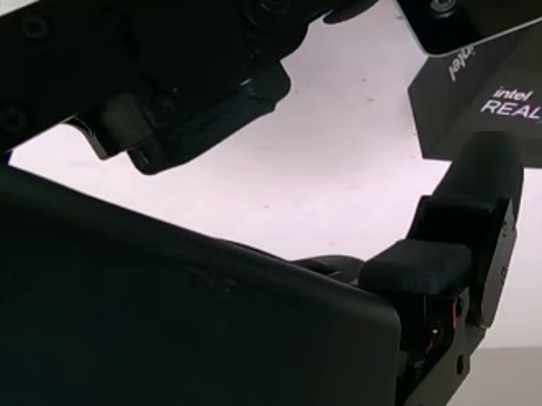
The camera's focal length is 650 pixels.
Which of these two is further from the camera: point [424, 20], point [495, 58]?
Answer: Point [495, 58]
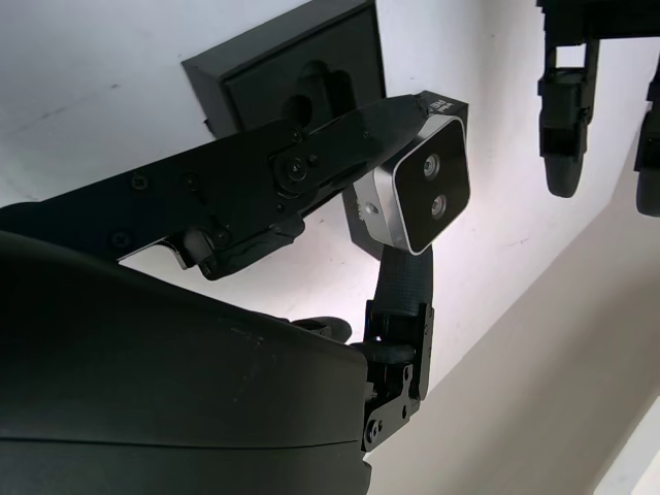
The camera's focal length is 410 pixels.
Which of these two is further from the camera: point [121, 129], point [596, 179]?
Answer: Point [596, 179]
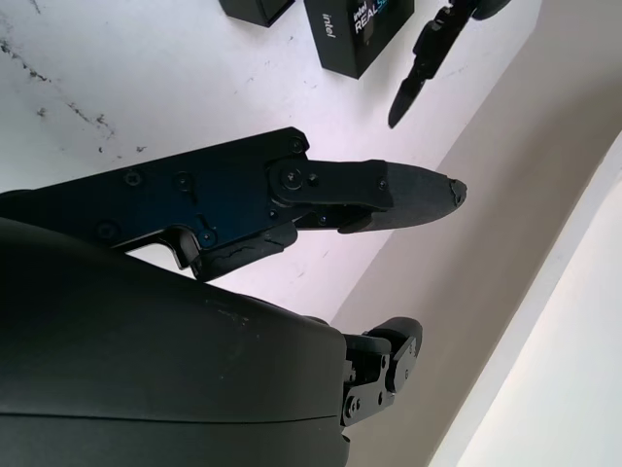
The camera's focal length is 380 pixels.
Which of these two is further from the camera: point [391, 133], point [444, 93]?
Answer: Point [444, 93]
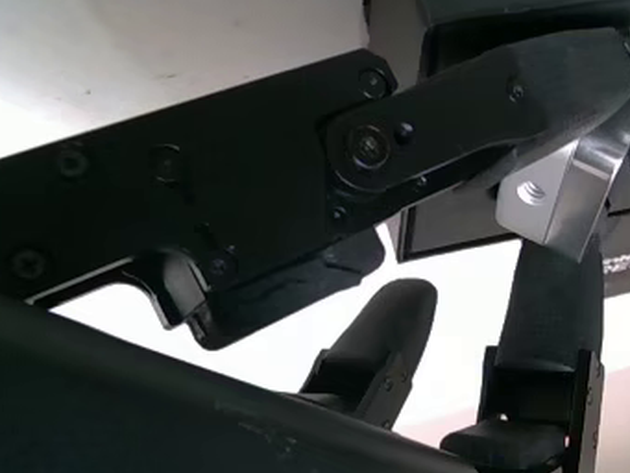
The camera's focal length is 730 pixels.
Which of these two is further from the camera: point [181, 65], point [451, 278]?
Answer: Point [451, 278]
